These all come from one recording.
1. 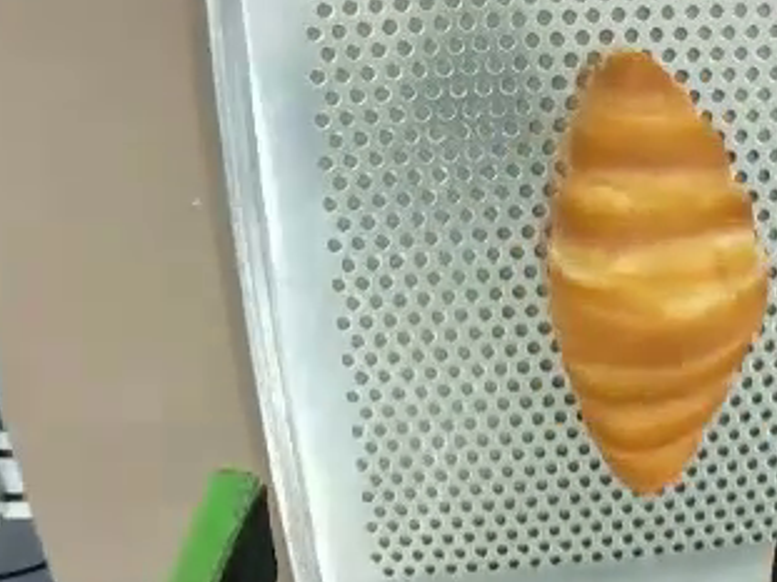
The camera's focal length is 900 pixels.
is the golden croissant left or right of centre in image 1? Right.
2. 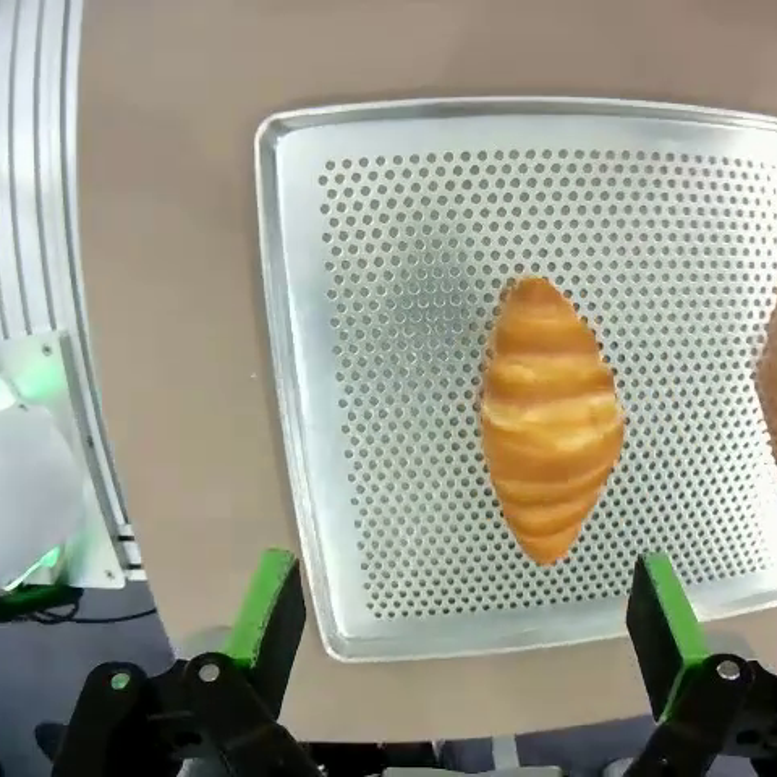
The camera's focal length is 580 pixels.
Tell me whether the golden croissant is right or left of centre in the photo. Right.
